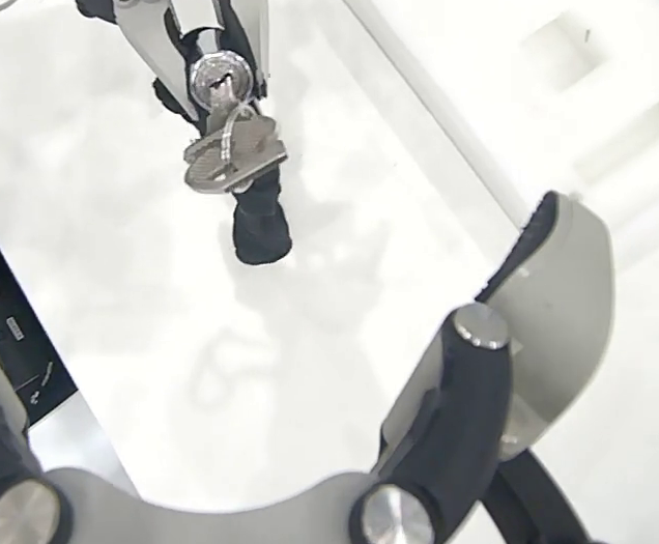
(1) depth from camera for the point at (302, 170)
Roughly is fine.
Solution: 420 millimetres
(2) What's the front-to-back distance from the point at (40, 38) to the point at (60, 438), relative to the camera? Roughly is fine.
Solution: 286 millimetres
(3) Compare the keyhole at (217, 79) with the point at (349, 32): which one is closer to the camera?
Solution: the keyhole at (217, 79)
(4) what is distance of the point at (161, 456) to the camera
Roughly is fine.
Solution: 434 millimetres
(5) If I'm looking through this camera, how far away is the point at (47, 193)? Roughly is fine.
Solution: 409 millimetres
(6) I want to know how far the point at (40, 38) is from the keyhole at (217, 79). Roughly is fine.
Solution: 372 millimetres
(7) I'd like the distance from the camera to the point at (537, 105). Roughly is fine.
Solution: 395 millimetres
